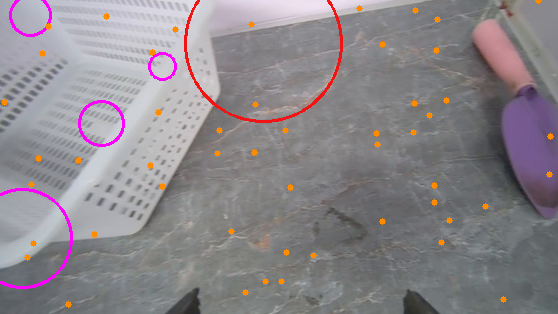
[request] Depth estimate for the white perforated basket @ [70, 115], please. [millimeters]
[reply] 348 millimetres.
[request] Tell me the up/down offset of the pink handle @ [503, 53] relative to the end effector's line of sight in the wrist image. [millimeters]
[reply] 86 millimetres up.
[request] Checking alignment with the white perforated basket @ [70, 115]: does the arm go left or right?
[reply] Left.
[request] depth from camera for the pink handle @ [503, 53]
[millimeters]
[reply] 246 millimetres.
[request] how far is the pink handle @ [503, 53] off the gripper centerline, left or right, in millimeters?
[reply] 214 millimetres to the right.
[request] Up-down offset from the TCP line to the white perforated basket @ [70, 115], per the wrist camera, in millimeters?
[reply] 7 millimetres up.
